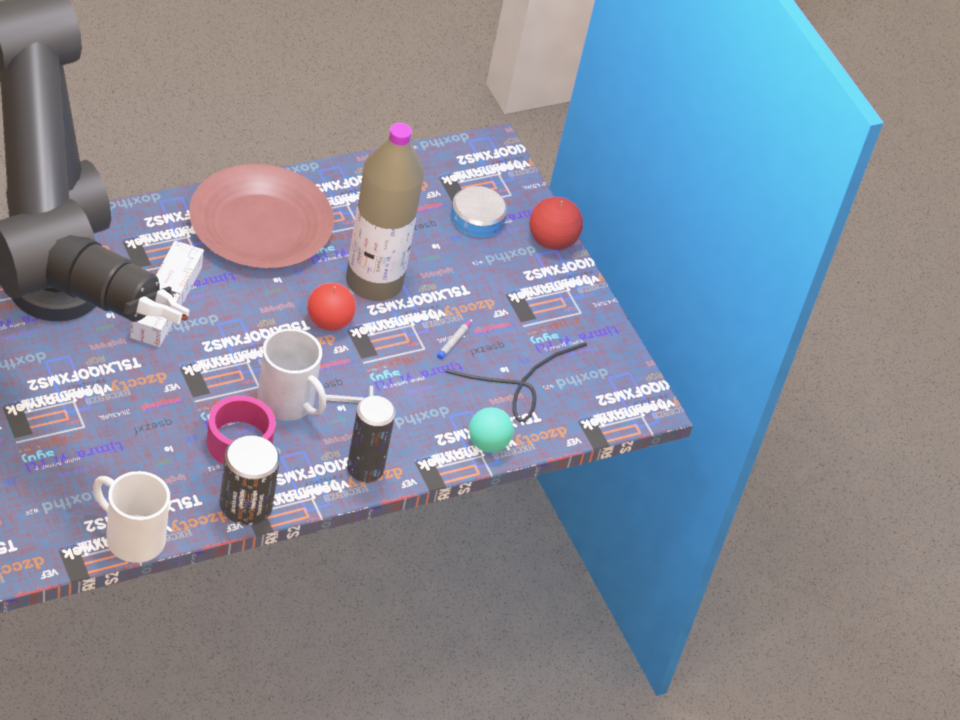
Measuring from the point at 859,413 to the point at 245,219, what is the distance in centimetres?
150.3

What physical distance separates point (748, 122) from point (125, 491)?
1.022 meters

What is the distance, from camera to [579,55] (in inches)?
197.03

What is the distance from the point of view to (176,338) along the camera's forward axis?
3.487m

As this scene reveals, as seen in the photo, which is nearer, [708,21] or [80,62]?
[708,21]

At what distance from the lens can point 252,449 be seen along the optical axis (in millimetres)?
3232

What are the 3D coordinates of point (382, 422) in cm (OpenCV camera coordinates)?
(-13.3, 8.5, 326.8)

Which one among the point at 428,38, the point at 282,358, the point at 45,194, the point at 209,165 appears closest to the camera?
the point at 45,194

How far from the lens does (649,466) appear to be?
3964 mm

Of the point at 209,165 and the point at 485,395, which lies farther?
the point at 209,165

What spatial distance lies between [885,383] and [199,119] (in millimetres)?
1483

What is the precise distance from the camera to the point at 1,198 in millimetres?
4670

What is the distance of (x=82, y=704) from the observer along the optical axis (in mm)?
3948

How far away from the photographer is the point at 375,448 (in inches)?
130.07

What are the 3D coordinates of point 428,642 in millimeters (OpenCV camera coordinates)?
(-89, 487, 4135)

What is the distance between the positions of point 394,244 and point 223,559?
0.909 meters

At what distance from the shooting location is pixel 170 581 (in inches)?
162.84

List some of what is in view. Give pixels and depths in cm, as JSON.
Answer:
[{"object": "mug", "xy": [291, 375], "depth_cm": 334.3}]
